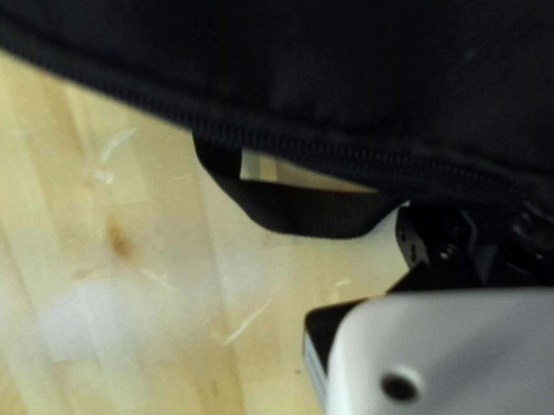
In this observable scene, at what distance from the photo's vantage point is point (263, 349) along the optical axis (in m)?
0.254

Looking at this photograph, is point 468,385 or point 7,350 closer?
point 468,385

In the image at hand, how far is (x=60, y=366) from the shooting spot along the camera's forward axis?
0.850 ft

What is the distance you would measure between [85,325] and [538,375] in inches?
9.73

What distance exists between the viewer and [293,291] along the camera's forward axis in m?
0.240

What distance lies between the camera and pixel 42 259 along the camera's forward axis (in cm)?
23.4

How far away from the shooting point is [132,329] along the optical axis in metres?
0.250

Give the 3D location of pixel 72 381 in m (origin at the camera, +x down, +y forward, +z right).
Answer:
(0.111, 0.263, -0.130)

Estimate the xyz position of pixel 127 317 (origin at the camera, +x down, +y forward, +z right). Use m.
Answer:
(0.066, 0.247, -0.090)

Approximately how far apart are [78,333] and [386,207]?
0.653ft

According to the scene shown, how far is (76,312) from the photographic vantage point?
0.246m

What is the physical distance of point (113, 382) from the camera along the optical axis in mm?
263

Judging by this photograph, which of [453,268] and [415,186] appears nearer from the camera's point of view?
[453,268]

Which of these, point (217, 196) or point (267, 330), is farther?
point (267, 330)

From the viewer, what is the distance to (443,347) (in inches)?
2.72

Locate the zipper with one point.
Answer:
[384,161]

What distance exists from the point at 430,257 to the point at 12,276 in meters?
0.234

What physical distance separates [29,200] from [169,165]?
0.261 ft
